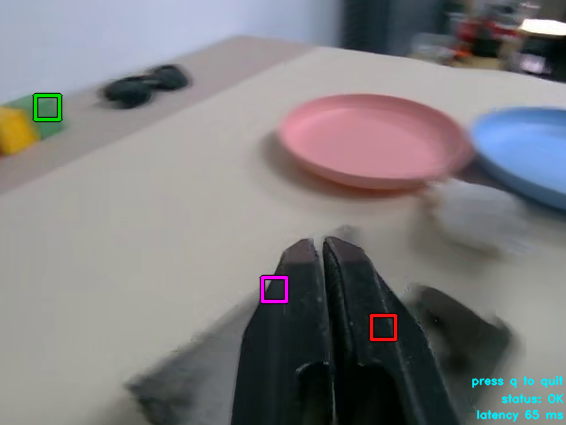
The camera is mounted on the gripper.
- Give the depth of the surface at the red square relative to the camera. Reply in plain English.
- Seen from the camera, the surface at the red square lies at a depth of 6.3 cm.
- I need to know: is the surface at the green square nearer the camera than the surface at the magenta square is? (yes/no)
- no
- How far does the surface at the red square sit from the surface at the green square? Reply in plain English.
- As the crow flies, the surface at the green square to the surface at the red square is 49.4 cm.
